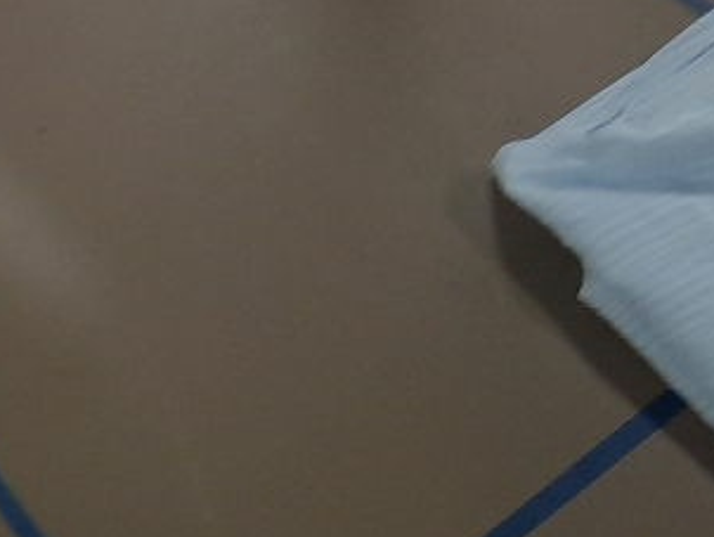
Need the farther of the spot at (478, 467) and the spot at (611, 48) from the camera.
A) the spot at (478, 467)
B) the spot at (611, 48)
B) the spot at (611, 48)
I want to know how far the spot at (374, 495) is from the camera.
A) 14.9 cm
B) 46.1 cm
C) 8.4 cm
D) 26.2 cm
B) 46.1 cm
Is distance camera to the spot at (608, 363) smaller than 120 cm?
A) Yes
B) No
A) Yes
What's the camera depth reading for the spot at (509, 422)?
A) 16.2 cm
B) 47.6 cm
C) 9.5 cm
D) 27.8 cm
B) 47.6 cm
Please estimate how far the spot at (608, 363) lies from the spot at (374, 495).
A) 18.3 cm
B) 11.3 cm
B) 11.3 cm
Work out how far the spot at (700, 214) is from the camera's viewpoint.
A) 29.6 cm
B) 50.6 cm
B) 50.6 cm
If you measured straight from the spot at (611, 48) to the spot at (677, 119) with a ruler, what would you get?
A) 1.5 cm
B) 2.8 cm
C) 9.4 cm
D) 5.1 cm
D) 5.1 cm
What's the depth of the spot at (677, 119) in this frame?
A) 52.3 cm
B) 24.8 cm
A) 52.3 cm
